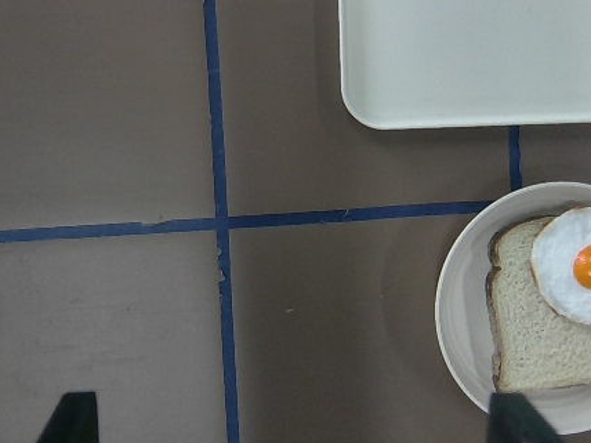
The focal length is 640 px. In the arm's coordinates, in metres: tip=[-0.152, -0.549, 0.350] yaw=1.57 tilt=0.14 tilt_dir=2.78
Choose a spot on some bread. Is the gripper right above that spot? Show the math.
Bread: at (546, 349)
Going straight down, the gripper lands at: (237, 256)
Gap right in the image ≈ 0.242 m
Gap up in the image ≈ -0.077 m
Image right, in the arm's axes = (cos(yaw), sin(yaw)) = (cos(1.57), sin(1.57)) = (0.001, 1.000)
Image up, in the arm's axes = (-sin(yaw), cos(yaw)) = (-1.000, 0.001)
Move = gap right × image right + gap up × image up = 0.242 × (0.001, 1.000) + (-0.077) × (-1.000, 0.001) = (0.077, 0.242) m
Goal = tip + move = (-0.152, -0.549) + (0.077, 0.242) = (-0.075, -0.307) m
Distance to move = √(0.077² + 0.242²) = 0.254 m
Lined up (within 0.02 m)? 0.254 ≥ 0.02, so no
